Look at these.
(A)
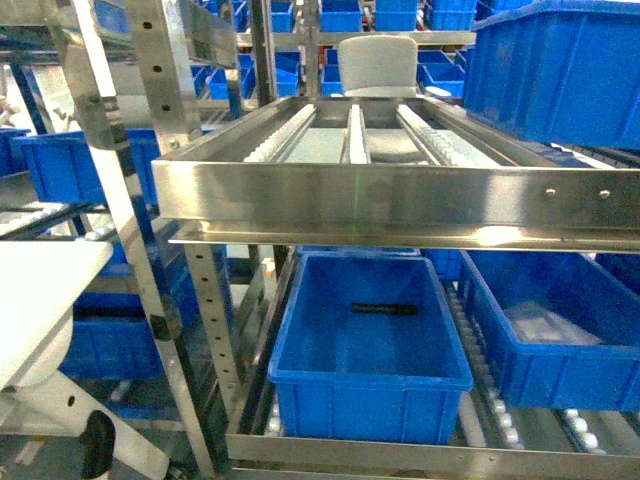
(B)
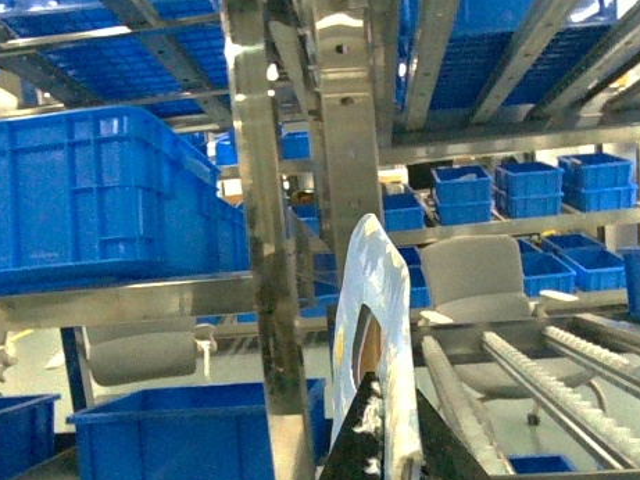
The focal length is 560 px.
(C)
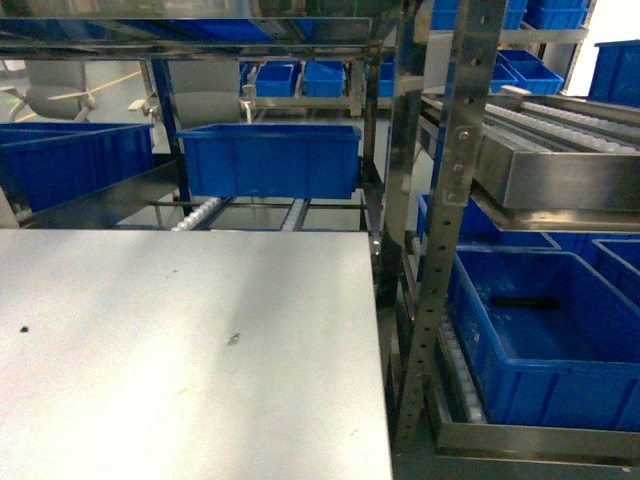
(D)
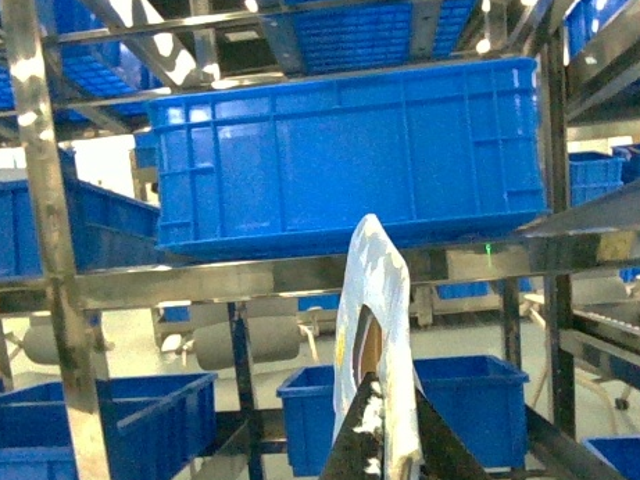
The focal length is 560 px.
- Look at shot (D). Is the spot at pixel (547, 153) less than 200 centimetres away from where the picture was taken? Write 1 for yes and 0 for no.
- 1
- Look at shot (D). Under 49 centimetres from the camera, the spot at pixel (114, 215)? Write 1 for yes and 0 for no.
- 0
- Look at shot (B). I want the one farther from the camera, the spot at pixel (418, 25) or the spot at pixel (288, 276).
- the spot at pixel (418, 25)
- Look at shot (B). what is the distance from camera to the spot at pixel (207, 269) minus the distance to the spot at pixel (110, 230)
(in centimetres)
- 20.9 centimetres
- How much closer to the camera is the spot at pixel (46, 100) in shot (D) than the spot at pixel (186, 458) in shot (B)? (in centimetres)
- 44.5 centimetres
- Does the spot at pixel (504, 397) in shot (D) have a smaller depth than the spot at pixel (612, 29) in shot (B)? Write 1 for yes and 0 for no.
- 0
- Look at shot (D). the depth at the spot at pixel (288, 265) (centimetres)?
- 57.0 centimetres
